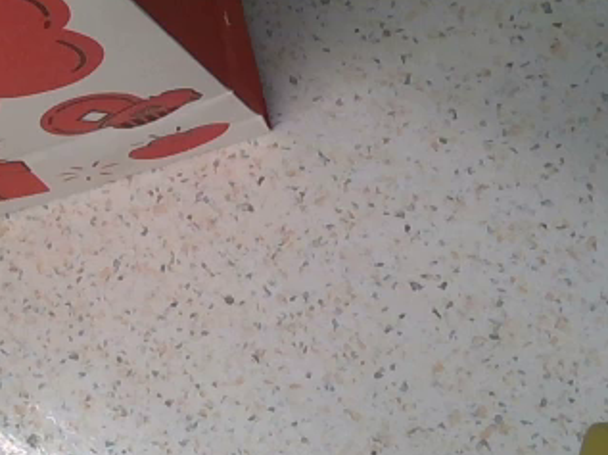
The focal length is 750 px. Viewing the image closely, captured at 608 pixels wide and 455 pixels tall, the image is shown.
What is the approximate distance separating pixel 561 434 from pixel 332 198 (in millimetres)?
113

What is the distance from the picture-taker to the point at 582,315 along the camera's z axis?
0.875ft

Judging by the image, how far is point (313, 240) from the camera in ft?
0.95

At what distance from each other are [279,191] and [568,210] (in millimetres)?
105

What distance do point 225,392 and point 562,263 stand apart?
0.13m

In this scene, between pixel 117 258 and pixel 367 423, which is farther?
pixel 117 258

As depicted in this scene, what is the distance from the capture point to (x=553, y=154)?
27.5 cm

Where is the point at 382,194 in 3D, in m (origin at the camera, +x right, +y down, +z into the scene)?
(0.029, -0.013, 0.286)

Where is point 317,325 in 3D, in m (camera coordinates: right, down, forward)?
(0.004, 0.036, 0.285)

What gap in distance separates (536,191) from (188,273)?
0.439 ft

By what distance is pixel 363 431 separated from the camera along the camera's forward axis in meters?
0.28

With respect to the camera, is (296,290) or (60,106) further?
(296,290)

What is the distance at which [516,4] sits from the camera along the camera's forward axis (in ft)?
0.94

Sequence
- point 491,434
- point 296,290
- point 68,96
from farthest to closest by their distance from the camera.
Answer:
point 296,290
point 491,434
point 68,96

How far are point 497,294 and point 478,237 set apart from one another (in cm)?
2.1

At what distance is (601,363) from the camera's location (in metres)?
0.26

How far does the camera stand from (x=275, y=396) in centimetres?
28.5

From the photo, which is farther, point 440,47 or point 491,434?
point 440,47

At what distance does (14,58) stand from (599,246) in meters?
0.20

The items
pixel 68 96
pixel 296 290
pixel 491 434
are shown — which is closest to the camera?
pixel 68 96

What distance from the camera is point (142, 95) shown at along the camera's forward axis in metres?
0.23

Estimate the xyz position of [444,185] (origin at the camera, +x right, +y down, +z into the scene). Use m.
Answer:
(0.051, -0.016, 0.282)

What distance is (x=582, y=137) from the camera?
27.4cm
